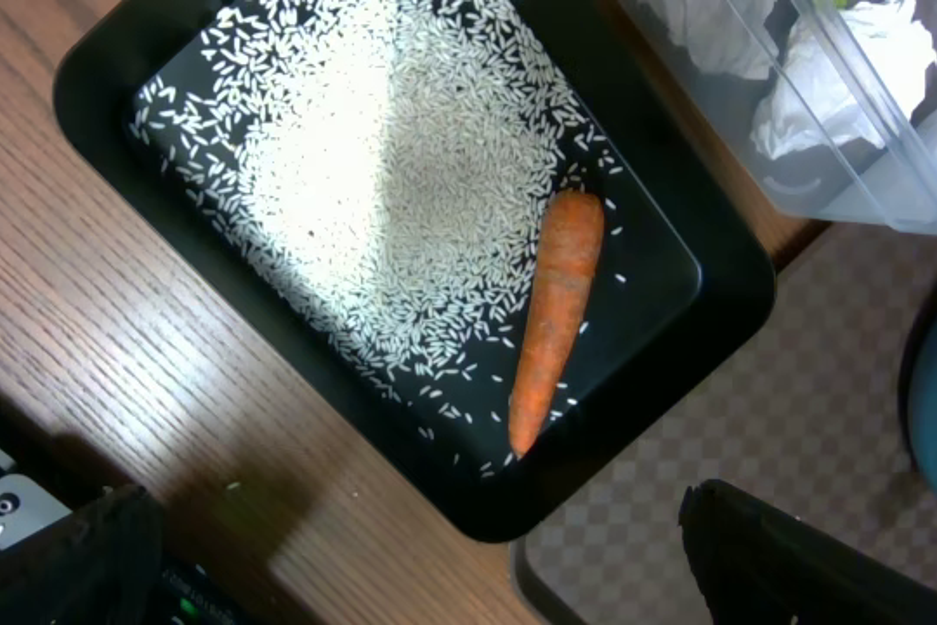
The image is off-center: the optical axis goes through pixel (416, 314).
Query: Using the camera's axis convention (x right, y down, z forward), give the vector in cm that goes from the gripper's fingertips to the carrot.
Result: (7.0, -7.1, 15.4)
